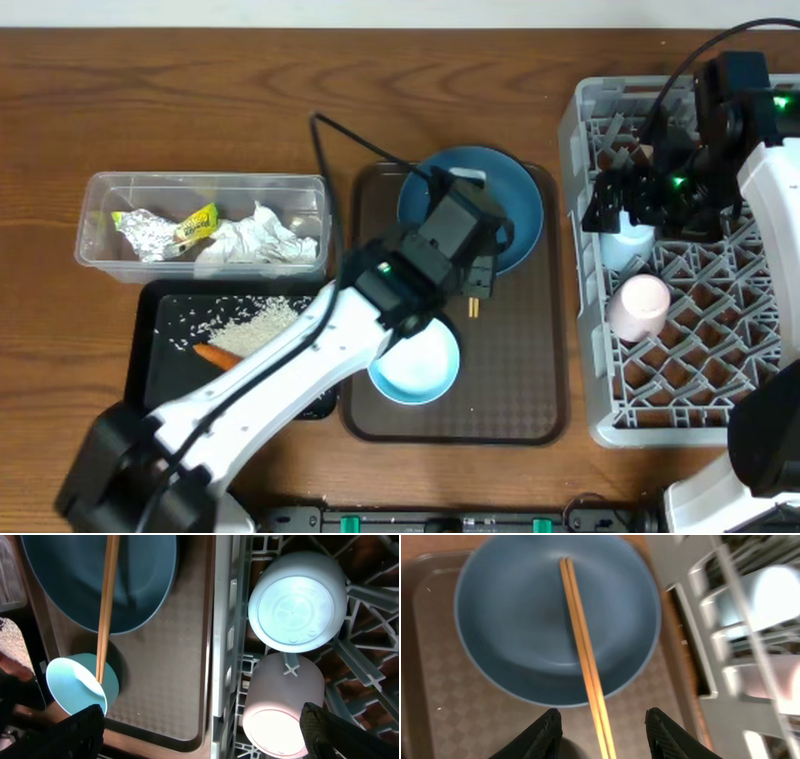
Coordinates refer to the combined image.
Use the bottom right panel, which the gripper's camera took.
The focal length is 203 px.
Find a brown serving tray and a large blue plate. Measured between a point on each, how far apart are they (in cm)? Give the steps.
Brown serving tray: pixel (432, 715), depth ≈ 20.2 cm
Large blue plate: pixel (513, 628), depth ≈ 23.1 cm
Offset across the image ≈ 11.5 cm
Depth offset = 23.1 − 20.2 = 2.9 cm
Straight-line distance = √(offset across the image² + depth offset²) = √(11.5² + 2.9²) = 11.9 cm
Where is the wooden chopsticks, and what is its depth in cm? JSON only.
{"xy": [582, 641], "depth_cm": 20.9}
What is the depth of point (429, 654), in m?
0.211
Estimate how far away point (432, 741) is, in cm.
19.8
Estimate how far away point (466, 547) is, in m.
0.238
